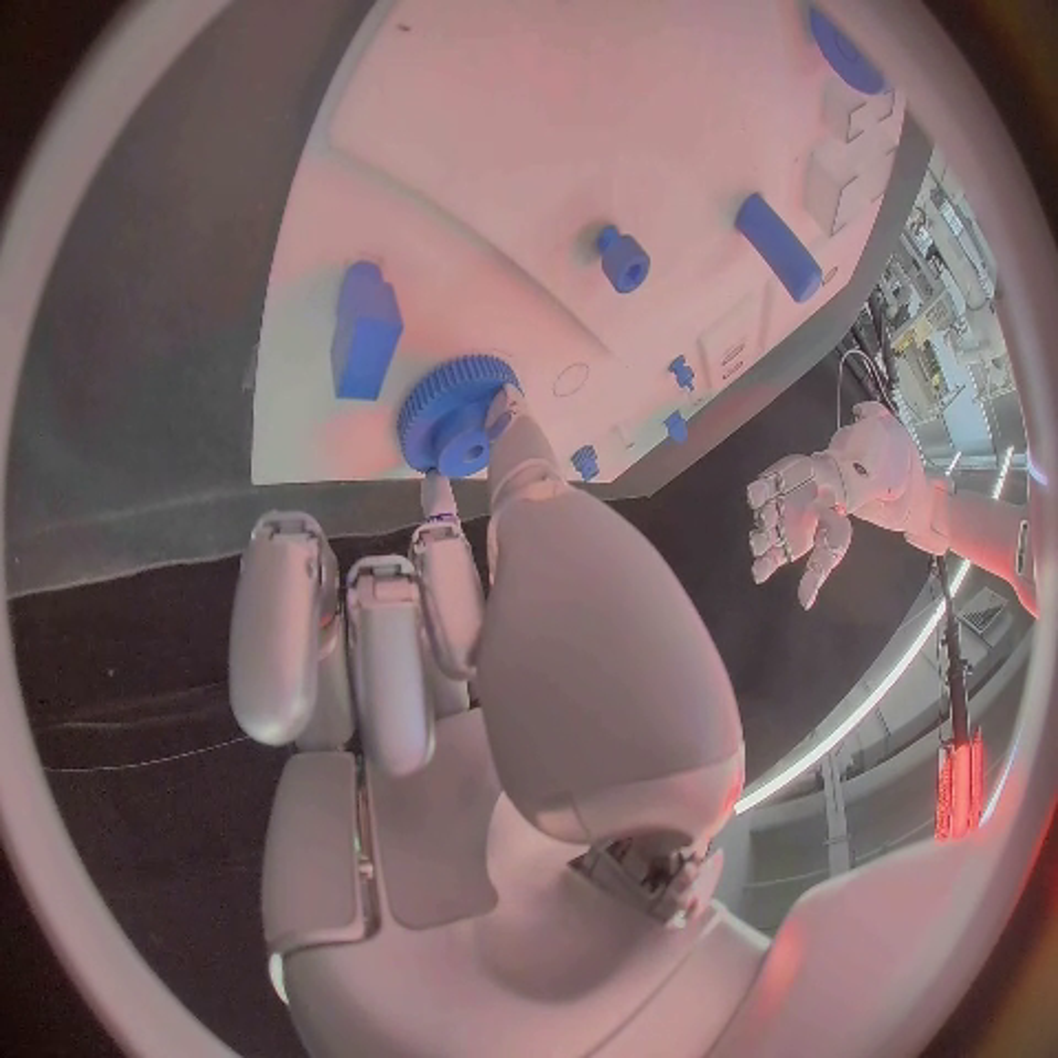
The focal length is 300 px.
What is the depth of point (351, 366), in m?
0.062
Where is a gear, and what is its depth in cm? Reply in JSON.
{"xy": [452, 415], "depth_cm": 11.7}
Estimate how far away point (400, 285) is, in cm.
7.4
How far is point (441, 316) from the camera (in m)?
0.091
